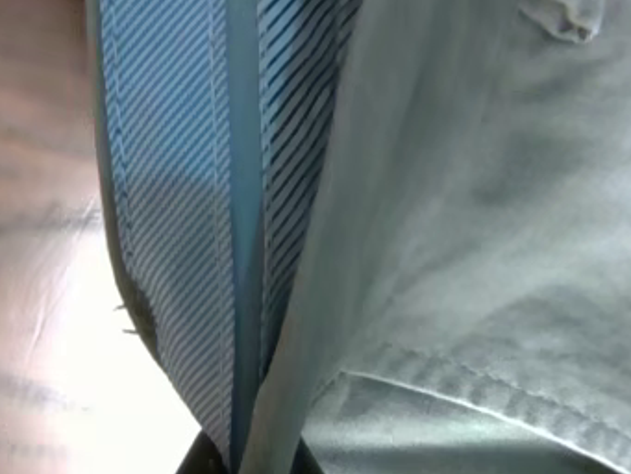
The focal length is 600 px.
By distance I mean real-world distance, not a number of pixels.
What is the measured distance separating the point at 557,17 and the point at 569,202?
46mm

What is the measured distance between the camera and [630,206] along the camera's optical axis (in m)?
0.167

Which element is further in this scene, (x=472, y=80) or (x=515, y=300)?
(x=515, y=300)

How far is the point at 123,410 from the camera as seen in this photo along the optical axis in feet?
0.528

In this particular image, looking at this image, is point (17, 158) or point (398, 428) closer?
point (17, 158)

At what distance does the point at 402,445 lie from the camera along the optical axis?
0.575ft

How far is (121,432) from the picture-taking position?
0.538ft

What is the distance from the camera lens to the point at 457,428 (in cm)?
17.8

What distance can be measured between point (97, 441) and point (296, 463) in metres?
0.108

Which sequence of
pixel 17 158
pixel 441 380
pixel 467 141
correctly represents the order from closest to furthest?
pixel 17 158 < pixel 467 141 < pixel 441 380

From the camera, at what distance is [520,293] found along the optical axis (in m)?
0.172

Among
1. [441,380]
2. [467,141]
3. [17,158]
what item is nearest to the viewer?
[17,158]

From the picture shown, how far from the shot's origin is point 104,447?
0.540 feet

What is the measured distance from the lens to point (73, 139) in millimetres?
129

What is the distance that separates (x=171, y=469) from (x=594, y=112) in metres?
0.150

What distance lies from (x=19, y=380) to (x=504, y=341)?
13.3 cm

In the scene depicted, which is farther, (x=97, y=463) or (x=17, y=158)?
(x=97, y=463)

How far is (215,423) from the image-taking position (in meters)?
0.088

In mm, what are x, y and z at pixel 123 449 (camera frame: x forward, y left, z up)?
(166, 55, -61)

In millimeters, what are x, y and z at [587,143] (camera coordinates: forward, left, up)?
(158, -67, 23)

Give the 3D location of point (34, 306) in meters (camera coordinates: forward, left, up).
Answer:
(0.143, 0.070, -0.017)

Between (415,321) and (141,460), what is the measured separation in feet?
0.289

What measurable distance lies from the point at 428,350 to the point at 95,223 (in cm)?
9.5
